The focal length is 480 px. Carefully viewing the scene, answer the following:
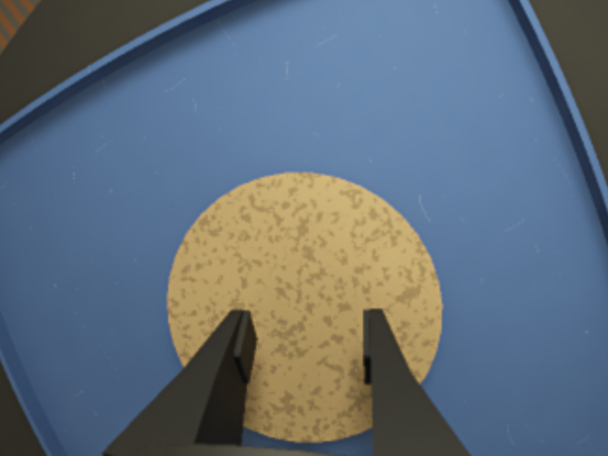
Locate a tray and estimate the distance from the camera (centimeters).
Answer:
(376,109), 14.4 centimeters

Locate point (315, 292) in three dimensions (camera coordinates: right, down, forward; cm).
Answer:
(0.3, 2.0, 14.5)

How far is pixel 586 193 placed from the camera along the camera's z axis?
13.5 cm

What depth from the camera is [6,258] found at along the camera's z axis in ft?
0.543

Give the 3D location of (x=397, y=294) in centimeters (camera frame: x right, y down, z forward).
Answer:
(2.8, 2.0, 14.2)

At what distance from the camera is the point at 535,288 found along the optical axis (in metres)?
0.139

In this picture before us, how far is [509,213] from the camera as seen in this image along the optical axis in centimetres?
13.9

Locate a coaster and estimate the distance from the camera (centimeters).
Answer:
(305,296), 14.5 centimeters

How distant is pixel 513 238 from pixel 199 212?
0.101 meters

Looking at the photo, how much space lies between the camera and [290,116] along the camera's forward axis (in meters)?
0.147

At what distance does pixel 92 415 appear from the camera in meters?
0.164

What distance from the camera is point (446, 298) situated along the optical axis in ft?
0.471

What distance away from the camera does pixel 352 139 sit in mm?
145
